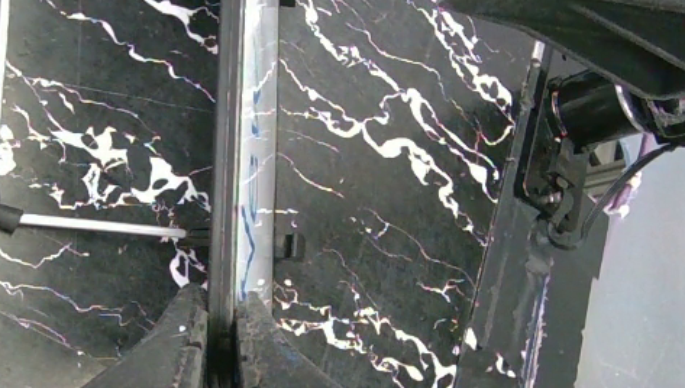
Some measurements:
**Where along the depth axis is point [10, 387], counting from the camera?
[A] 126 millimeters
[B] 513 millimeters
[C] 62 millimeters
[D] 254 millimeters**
D

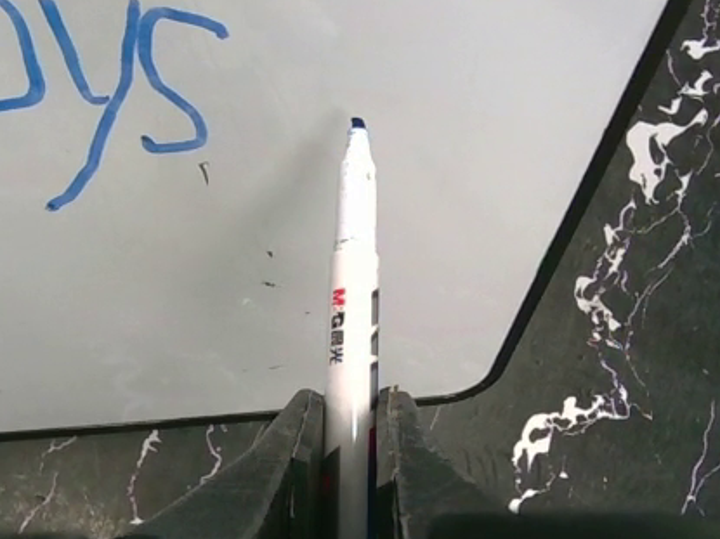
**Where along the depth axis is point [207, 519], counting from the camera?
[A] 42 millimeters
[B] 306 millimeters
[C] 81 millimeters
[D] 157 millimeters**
C

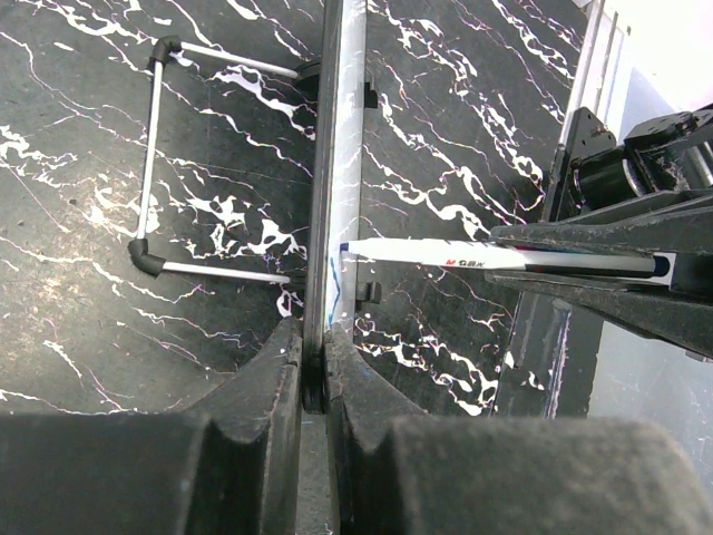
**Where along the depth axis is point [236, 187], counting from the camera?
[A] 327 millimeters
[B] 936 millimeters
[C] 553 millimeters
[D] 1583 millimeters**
A

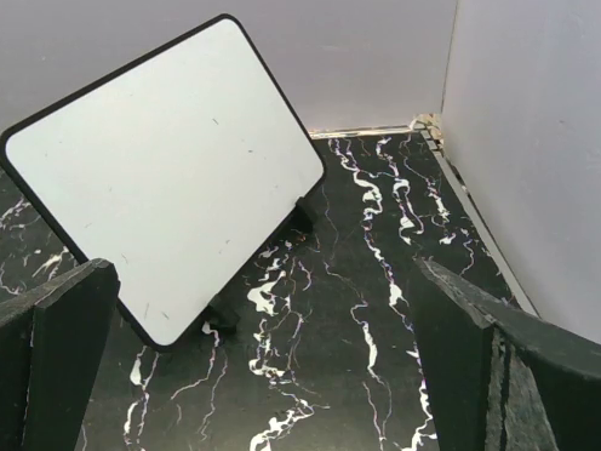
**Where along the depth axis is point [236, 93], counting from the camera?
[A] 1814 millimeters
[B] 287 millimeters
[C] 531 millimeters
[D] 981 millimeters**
C

